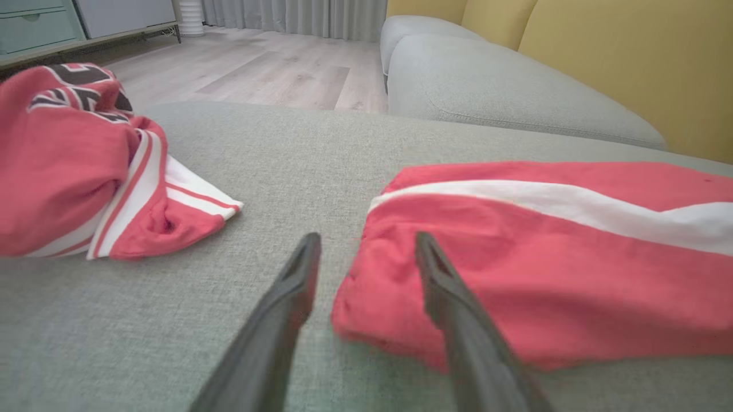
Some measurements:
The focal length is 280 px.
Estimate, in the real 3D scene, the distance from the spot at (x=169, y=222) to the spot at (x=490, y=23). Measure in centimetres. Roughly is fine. roughly 213 cm
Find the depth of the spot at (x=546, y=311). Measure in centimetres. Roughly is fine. roughly 11 cm
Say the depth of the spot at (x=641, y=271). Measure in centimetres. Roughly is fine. roughly 12 cm
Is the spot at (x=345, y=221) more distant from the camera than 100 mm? yes
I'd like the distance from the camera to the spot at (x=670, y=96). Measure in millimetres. roughly 609 mm
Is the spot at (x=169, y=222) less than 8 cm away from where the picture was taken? no
